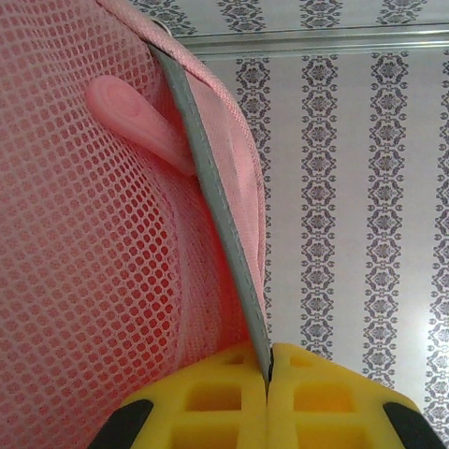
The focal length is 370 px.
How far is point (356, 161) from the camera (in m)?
0.743
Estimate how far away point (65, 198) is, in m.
0.082
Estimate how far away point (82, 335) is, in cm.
8.3
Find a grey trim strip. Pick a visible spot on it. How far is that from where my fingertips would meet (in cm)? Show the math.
Where the fingertips would meet: pixel (268, 361), depth ≈ 9.4 cm
Grey trim strip: pixel (210, 47), depth ≈ 73.1 cm
Ahead = object depth − fingertip depth = 73.1 − 9.4 = 63.7 cm
Right of the fingertips ≈ -11.1 cm
Down from the fingertips ≈ -39.4 cm
Straight-line distance = √(ahead² + right² + down²) = √(63.7² + (-11.1)² + (-39.4)²) = 75.7 cm
